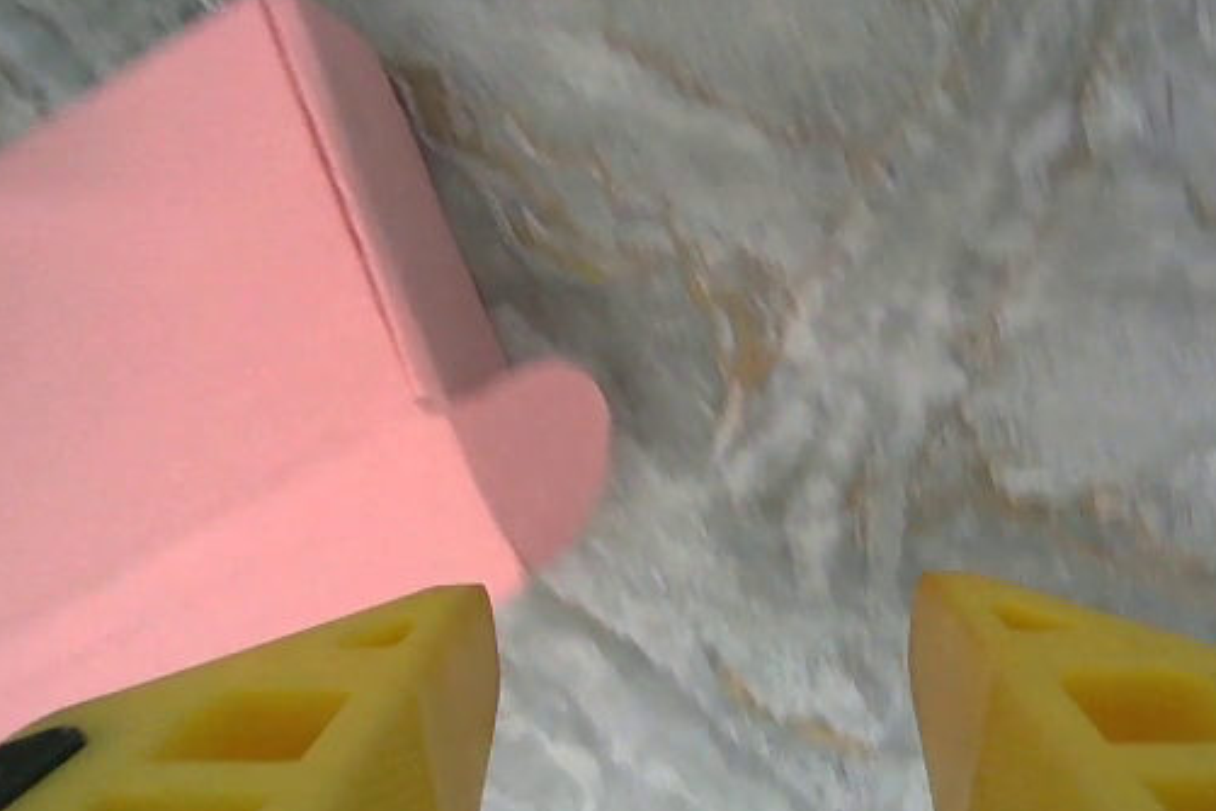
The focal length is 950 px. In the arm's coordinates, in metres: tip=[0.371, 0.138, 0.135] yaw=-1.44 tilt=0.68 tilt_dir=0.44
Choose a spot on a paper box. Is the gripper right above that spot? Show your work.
Paper box: at (222, 416)
Going straight down, the gripper lands at: (829, 536)
Error right in the image ≈ -0.118 m
Error up in the image ≈ 0.027 m
Image right, in the arm's axes = (cos(yaw), sin(yaw)) = (cos(-1.44), sin(-1.44)) = (0.130, -0.991)
Image up, in the arm's axes = (-sin(yaw), cos(yaw)) = (0.991, 0.130)
Move = error right × image right + error up × image up = -0.118 × (0.130, -0.991) + 0.027 × (0.991, 0.130) = (0.011, 0.120) m
Goal = tip + move = (0.371, 0.138) + (0.011, 0.120) = (0.382, 0.258) m
Distance to move = √(0.011² + 0.120²) = 0.121 m
Lined up (within 0.02 m)? 0.121 ≥ 0.02, so no
